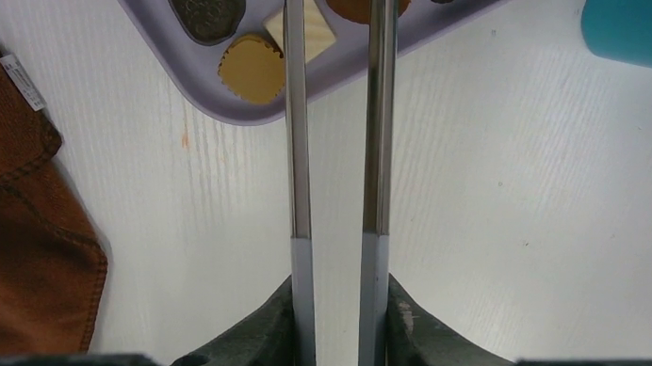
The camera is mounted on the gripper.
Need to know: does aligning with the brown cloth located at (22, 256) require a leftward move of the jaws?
yes
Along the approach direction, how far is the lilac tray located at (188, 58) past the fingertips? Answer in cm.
10.0 centimetres
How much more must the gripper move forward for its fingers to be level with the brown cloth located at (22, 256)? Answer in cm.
4.2 centimetres
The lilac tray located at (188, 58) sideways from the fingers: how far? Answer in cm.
7.1 centimetres to the left
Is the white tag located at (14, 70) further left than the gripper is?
yes
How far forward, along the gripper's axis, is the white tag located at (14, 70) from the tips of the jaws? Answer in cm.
9.1 centimetres
